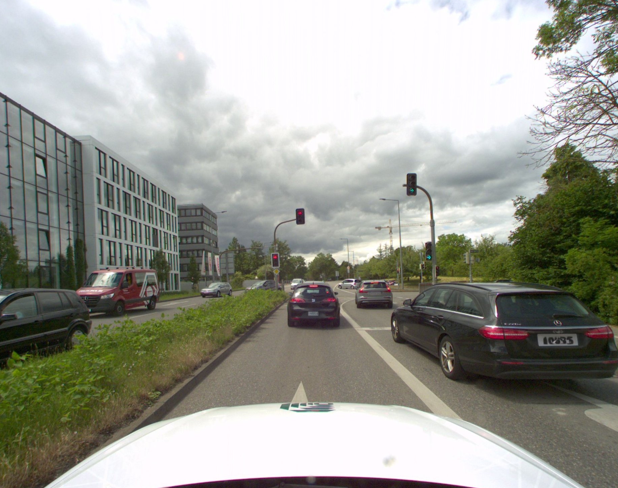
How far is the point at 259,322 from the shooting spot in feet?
35.4

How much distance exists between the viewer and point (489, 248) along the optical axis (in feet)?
176

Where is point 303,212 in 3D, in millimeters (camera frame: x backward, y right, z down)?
(-24258, -408, -2200)

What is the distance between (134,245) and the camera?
45211 millimetres

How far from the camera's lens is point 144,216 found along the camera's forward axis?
4926 cm

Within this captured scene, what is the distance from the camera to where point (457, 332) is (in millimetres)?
4645

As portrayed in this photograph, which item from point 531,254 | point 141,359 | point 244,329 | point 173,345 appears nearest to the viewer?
point 141,359

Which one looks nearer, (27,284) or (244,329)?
(244,329)

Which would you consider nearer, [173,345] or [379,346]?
[173,345]

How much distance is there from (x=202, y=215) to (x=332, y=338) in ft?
254

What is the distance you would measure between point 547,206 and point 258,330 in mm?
15081

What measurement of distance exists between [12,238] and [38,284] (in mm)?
11289

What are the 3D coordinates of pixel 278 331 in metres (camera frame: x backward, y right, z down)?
(-9.56, -0.93, 2.61)

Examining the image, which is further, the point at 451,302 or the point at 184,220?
the point at 184,220

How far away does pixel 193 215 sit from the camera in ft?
263

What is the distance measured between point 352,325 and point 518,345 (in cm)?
711

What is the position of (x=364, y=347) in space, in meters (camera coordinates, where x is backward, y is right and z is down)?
(-7.09, 1.24, 2.29)

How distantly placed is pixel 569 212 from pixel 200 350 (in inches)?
619

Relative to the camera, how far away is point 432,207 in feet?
49.3

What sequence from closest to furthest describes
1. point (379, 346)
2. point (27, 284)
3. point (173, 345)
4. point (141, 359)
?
1. point (141, 359)
2. point (173, 345)
3. point (379, 346)
4. point (27, 284)

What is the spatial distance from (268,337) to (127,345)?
3920 mm

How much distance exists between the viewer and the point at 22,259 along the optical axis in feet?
68.4

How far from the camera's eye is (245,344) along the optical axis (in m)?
7.65
